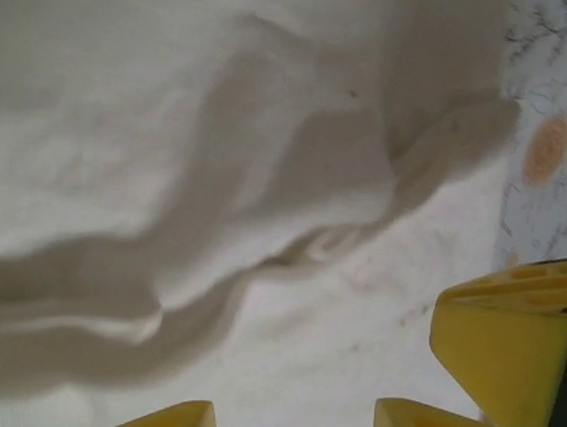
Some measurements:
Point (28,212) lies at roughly 13.8 centimeters from the camera.
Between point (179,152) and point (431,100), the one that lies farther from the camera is point (431,100).
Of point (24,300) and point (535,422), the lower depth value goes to point (535,422).
